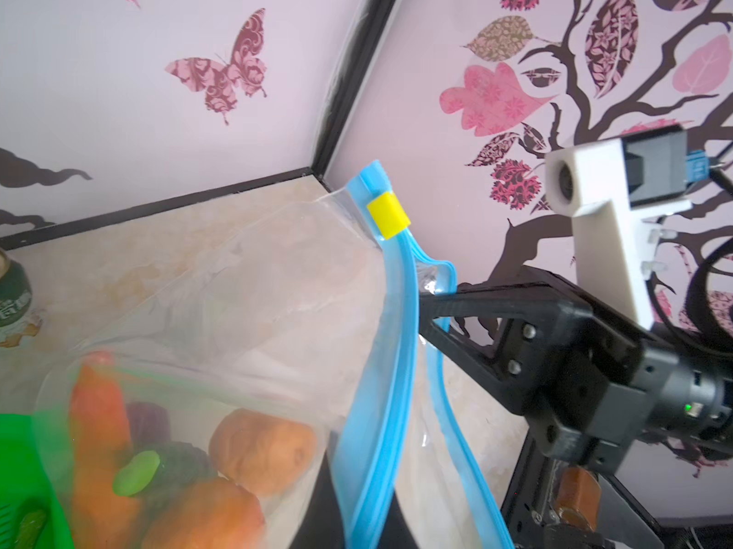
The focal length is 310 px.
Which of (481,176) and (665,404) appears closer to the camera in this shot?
(665,404)

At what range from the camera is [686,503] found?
0.59 meters

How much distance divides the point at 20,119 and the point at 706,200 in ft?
2.89

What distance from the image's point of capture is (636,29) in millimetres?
405

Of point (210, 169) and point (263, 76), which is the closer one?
point (263, 76)

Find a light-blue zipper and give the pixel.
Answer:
[398,333]

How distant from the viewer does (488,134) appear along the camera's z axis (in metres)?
0.56

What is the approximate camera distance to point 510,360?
177 mm

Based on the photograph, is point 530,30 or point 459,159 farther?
point 459,159

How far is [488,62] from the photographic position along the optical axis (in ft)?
1.69

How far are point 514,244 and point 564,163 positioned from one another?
18.65 inches

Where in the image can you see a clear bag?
(286,285)

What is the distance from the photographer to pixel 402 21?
0.57 meters

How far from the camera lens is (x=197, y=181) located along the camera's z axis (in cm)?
58.3

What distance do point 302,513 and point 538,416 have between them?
32.6 centimetres

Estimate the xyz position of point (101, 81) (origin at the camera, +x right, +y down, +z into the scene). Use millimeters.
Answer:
(-350, -238, 374)

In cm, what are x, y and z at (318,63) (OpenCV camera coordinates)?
(-9.9, -40.6, 60.9)

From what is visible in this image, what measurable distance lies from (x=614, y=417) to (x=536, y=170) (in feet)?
1.58

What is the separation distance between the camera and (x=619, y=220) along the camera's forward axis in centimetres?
14.7
